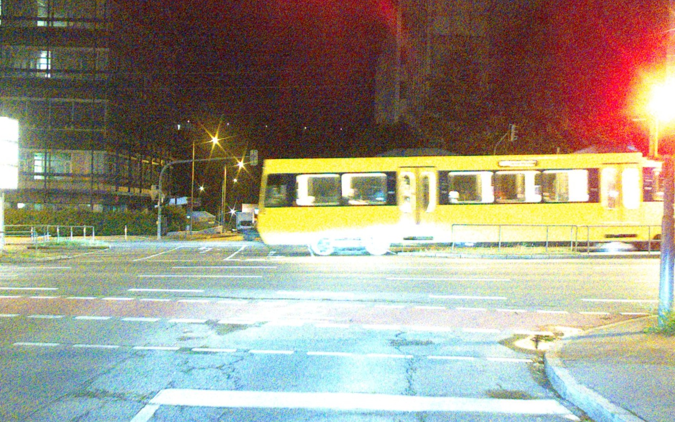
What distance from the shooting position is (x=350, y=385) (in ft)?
23.3

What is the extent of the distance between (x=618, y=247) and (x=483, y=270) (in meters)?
11.8

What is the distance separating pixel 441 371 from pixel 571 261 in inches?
663

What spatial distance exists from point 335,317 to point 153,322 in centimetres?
274

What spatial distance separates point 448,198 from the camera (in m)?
28.1

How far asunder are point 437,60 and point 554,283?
4923cm

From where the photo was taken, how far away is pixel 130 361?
27.3 ft

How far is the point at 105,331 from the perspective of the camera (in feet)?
34.1

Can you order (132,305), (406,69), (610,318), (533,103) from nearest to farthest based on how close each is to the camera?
1. (610,318)
2. (132,305)
3. (533,103)
4. (406,69)

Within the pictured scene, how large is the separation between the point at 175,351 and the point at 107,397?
2.19 m

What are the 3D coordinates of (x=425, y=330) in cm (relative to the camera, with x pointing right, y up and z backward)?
(123, -160, -1083)

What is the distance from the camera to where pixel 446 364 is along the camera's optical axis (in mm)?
8373

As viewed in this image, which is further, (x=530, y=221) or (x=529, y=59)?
(x=529, y=59)

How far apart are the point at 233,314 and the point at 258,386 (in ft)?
17.2

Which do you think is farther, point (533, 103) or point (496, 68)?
point (496, 68)

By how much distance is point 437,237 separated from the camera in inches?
1104

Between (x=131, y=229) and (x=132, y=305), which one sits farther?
(x=131, y=229)

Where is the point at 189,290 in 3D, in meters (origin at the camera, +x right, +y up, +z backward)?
(-3.07, -1.57, -16.10)

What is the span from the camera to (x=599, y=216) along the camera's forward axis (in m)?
27.6

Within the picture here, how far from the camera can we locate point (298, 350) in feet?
29.6

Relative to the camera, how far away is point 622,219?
27.4m

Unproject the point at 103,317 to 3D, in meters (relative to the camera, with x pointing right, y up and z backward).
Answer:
(-3.53, -1.53, -11.75)

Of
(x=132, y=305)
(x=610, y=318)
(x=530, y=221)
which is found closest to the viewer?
(x=610, y=318)
